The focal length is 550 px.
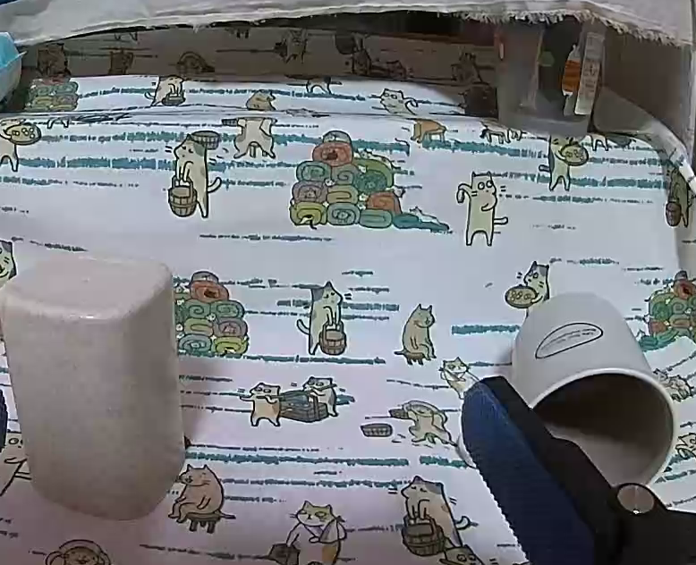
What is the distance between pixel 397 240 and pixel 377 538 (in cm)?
20.3

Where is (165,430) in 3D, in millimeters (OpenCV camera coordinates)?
(-76, 66, 224)

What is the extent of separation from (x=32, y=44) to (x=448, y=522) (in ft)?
1.482

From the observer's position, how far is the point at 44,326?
179 millimetres

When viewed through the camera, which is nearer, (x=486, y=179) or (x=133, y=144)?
(x=133, y=144)

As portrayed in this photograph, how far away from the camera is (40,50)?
410 millimetres

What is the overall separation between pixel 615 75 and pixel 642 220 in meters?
0.155

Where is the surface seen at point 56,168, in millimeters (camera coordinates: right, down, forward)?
(-189, -73, 317)

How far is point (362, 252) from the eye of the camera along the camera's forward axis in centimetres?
36.7

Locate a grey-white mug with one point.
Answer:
(590, 378)

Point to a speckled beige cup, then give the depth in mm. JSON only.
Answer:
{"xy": [94, 378], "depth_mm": 186}

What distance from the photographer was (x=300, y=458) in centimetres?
26.9

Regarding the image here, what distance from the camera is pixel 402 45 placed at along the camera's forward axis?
477 mm

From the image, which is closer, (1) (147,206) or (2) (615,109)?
(1) (147,206)

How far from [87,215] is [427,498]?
0.268m

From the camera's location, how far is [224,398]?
311mm

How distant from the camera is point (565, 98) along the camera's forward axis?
0.348m

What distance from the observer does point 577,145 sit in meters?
0.374

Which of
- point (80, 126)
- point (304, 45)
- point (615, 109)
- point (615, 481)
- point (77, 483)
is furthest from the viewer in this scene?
point (304, 45)
